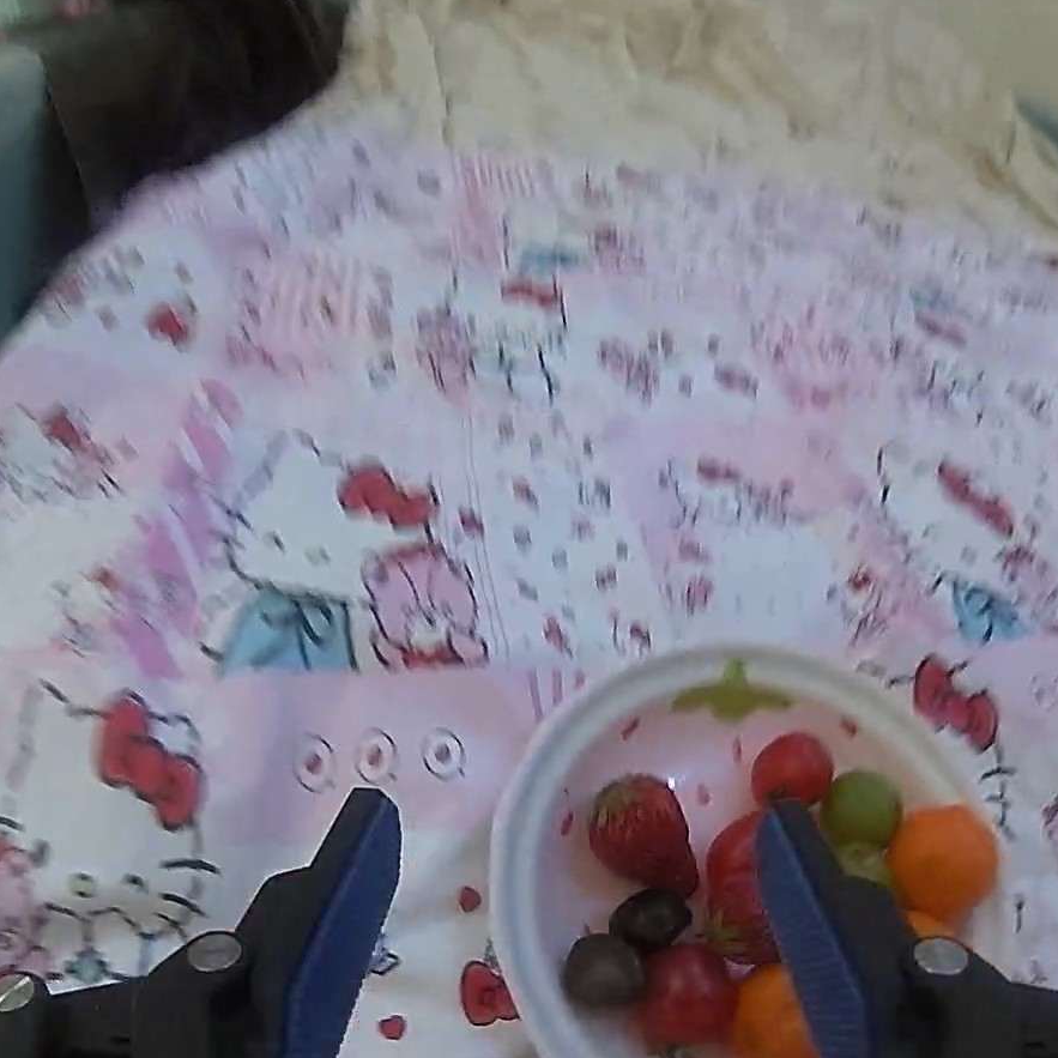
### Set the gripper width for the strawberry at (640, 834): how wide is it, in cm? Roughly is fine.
Approximately 3 cm

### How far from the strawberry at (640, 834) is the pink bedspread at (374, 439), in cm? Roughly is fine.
Approximately 22 cm

